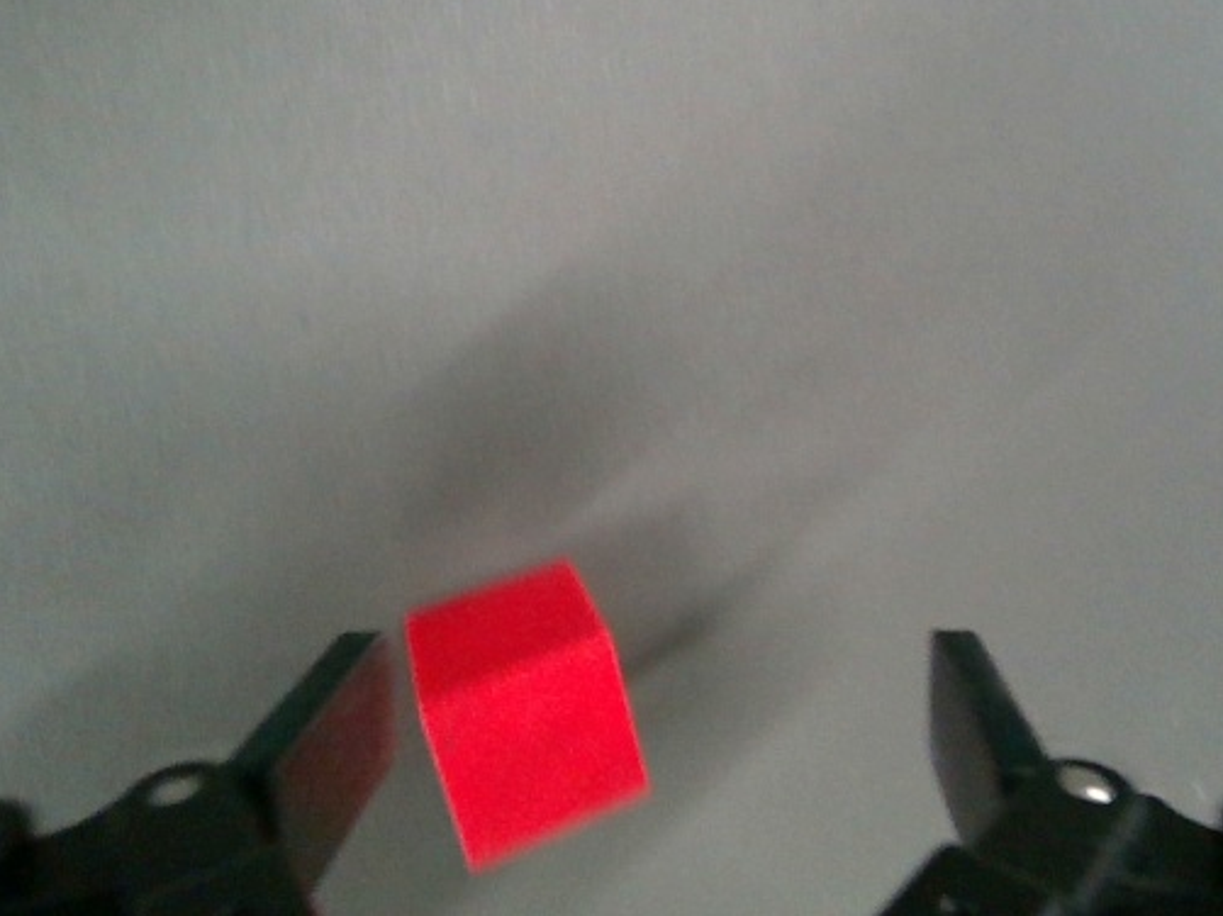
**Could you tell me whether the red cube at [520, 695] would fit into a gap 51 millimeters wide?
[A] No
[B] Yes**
[B]

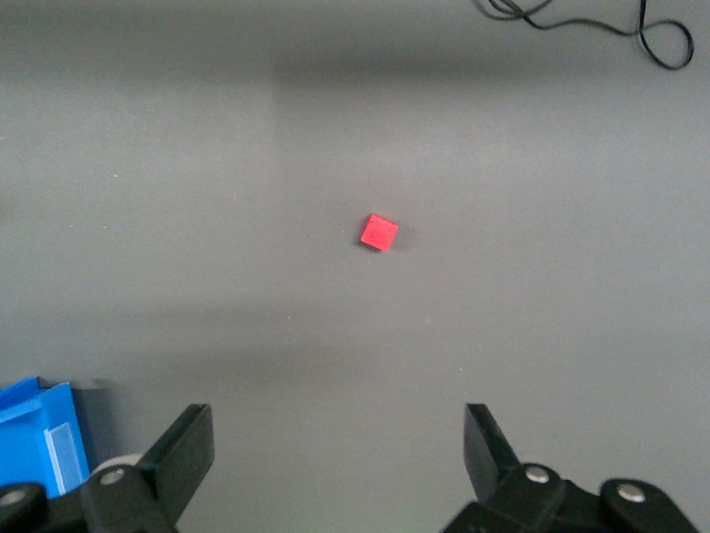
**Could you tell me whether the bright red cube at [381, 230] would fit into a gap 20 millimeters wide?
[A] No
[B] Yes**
[A]

